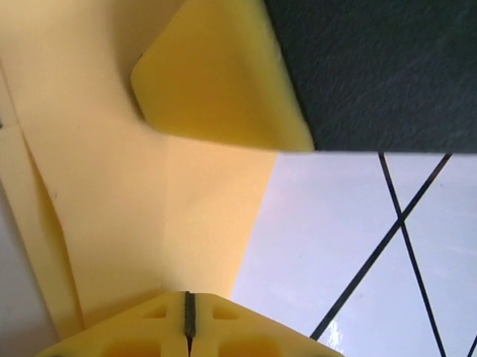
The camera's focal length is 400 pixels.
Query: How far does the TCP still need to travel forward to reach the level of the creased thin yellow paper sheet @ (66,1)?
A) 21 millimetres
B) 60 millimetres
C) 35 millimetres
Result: A
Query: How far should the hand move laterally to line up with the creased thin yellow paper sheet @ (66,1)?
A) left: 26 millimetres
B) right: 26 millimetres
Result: A
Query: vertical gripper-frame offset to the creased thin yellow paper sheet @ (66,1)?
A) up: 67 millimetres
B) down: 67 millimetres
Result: A
